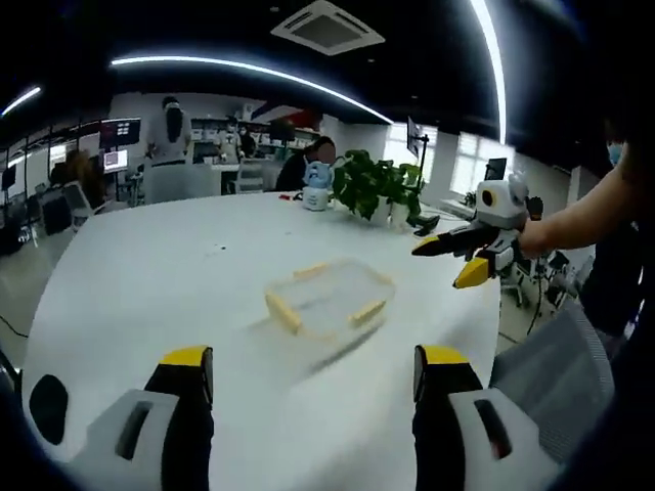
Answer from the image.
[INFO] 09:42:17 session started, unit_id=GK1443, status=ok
Prompt: Which is nearer to the camera, would you say: the surface at (409, 106) or the spot near (316, 191)?
Response: The spot near (316, 191)

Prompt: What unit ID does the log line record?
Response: The unit ID in the log line is GK1443.

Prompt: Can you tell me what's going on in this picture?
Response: A wide-angle view of an office shows a large white table with a clear container and a leafy plant on it, gripper fingers with yellow tips in the foreground, someone's arm reaching in with another gripper from the right, and people in the background.

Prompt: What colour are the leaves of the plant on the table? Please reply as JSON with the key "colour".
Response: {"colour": "green"}

Prompt: Compare the depth of the white round table near (154, 277) and the surface at (157, 208); which is closer to the camera?
Response: The white round table near (154, 277)

